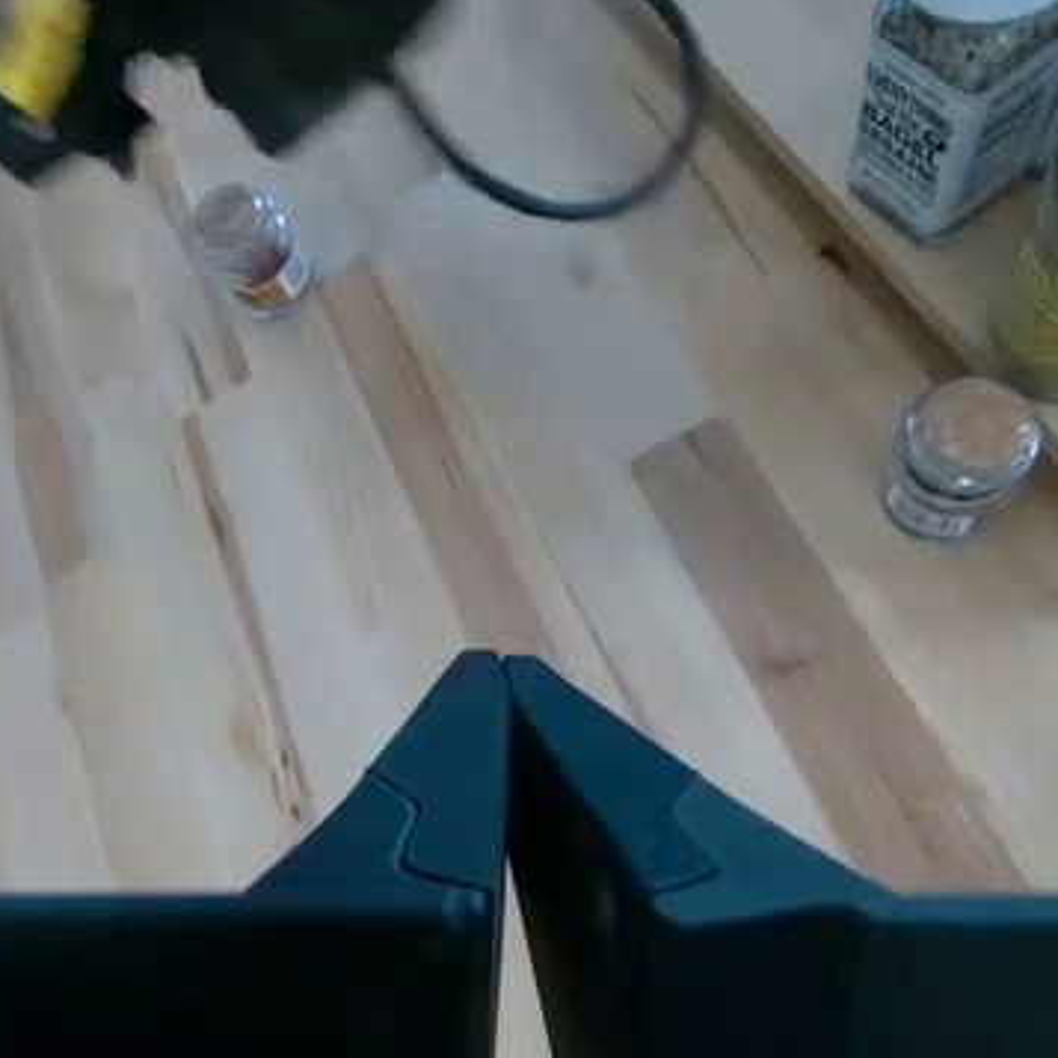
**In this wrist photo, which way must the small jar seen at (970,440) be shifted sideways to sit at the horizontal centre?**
left

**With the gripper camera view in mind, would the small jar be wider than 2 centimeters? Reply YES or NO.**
YES

